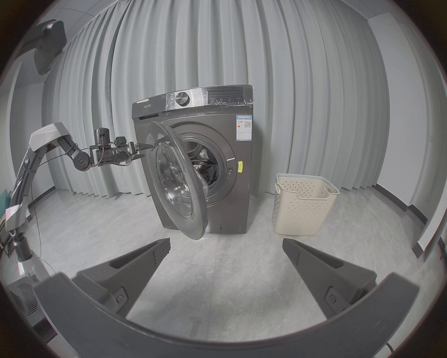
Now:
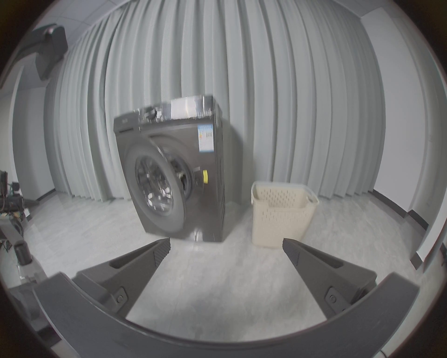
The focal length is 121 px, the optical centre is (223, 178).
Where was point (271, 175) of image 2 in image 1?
[287, 167]
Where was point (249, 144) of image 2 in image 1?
[268, 136]
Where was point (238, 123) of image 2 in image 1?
[258, 116]
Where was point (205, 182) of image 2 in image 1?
[239, 172]
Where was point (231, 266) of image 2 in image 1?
[259, 256]
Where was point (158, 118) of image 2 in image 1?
[191, 104]
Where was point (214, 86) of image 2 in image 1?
[235, 78]
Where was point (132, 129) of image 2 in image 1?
[156, 115]
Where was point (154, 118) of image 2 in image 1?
[185, 104]
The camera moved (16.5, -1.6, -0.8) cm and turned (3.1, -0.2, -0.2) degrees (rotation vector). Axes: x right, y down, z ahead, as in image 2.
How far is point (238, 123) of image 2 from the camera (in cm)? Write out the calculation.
Match in image 1: (258, 116)
Lens distortion: too large to triangulate
Depth by eye ≈ 93.0 cm
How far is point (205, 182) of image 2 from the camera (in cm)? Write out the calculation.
Match in image 1: (239, 172)
Lens distortion: small
Corrected for the turn = (239, 172) rotated by (-3.1, 0.2, 0.2) degrees = (239, 179)
Disparity in x = 239 - 205 = 34 px
Pixels from centre = 239 - 223 = 16 px
Depth = (focal length * move right - pixels from centre * move ahead) / disparity = (121 * 16.5 - 16 * (-0.8)) / 34 = (1996.5 - (-12.8)) / 34 = 2009.3 / 34 = 59.1 cm
